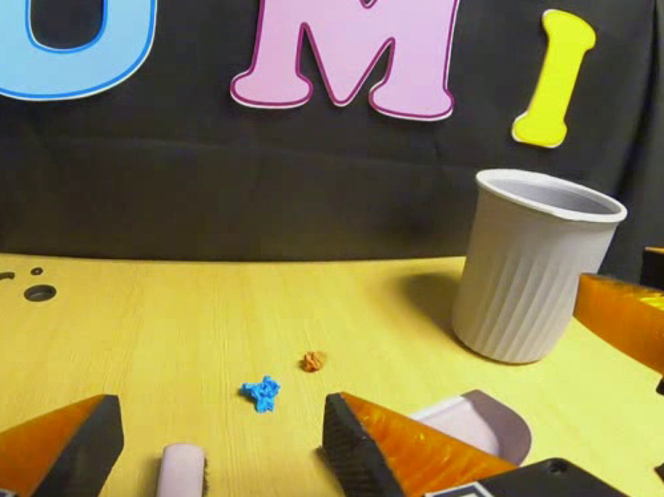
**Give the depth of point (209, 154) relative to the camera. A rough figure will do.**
58 cm, roughly.

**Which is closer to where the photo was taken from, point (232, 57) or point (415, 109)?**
Going with point (232, 57).

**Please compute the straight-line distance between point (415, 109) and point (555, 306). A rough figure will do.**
Just about 38 cm.

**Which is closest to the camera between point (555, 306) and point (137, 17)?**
point (137, 17)

